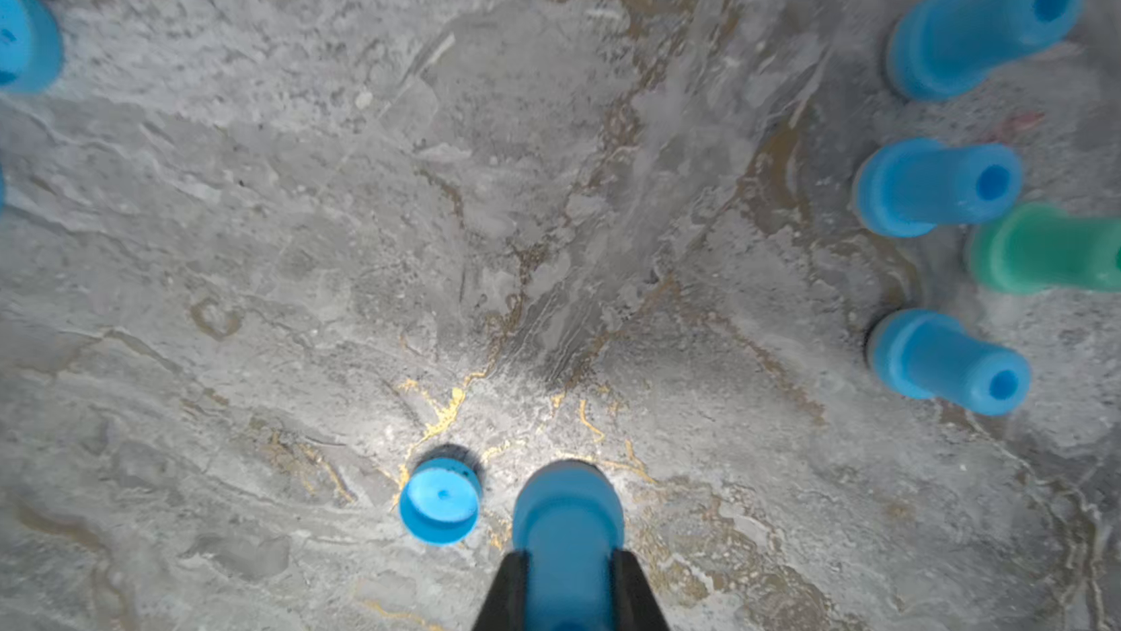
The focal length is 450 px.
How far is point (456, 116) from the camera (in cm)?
13.4
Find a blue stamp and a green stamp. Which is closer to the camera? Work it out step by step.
Blue stamp: at (565, 510), depth ≈ 9.6 cm
Green stamp: at (1066, 249), depth ≈ 12.2 cm
Depths: 9.6 < 12.2
Answer: blue stamp
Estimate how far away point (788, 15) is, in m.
0.133
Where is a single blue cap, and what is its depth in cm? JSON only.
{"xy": [438, 502], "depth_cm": 15.3}
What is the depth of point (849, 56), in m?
0.135
